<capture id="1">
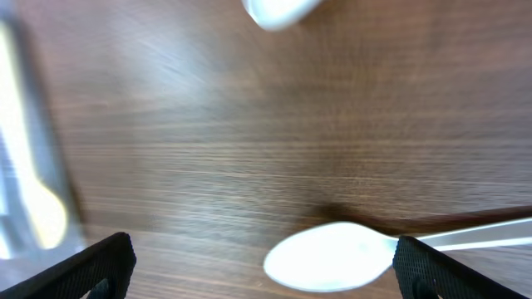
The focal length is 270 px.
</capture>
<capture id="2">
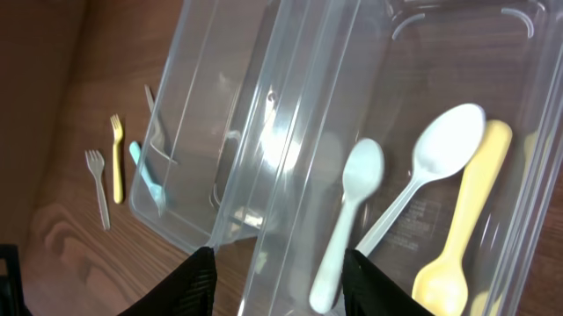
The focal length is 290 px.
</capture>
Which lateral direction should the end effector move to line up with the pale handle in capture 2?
right
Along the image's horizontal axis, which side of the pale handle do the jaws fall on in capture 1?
left
